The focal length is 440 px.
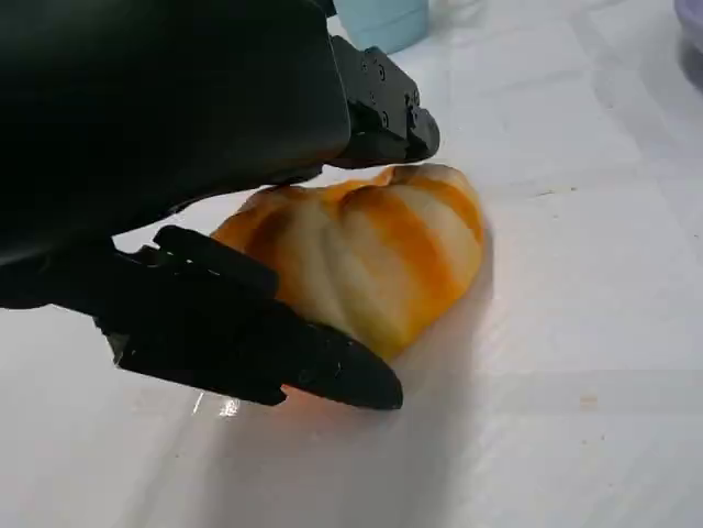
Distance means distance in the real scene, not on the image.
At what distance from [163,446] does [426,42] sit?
1.080 ft

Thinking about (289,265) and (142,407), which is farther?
(142,407)

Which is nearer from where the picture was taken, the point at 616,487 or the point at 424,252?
the point at 616,487

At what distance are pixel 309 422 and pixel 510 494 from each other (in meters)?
0.064

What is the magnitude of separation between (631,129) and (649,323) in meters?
0.104

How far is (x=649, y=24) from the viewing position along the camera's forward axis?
0.789 feet

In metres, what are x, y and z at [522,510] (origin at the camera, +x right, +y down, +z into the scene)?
(0.039, 0.059, 0.102)

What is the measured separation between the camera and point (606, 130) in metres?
0.190

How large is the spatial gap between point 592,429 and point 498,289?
5.4 cm

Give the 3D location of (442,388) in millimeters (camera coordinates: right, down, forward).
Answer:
(26, 38, 132)

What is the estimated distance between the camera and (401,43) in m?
0.341

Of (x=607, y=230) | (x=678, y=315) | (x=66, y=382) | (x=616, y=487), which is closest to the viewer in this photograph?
(x=616, y=487)

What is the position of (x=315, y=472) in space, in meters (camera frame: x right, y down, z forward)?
(-0.012, 0.061, 0.127)

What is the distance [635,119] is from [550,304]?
0.110 meters

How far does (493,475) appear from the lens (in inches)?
4.31

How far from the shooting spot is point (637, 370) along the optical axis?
11.5 centimetres

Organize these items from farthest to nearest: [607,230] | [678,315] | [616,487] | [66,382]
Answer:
[66,382]
[607,230]
[678,315]
[616,487]

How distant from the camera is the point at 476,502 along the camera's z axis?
0.107 metres

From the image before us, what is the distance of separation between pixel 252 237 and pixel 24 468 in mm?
140

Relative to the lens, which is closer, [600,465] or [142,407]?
[600,465]

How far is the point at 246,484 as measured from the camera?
13.2 cm

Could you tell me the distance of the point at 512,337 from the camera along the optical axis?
0.445 feet

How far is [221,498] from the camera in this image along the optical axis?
13.2cm
